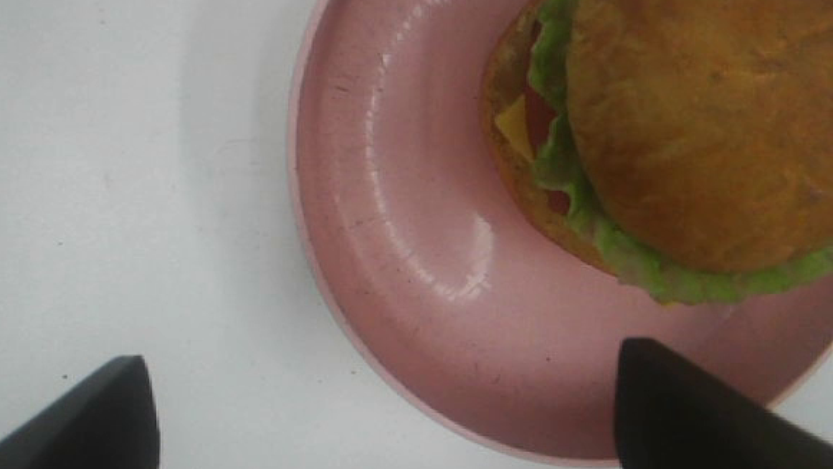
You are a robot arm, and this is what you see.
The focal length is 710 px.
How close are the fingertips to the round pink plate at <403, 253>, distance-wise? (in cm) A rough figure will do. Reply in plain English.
It's 13 cm.
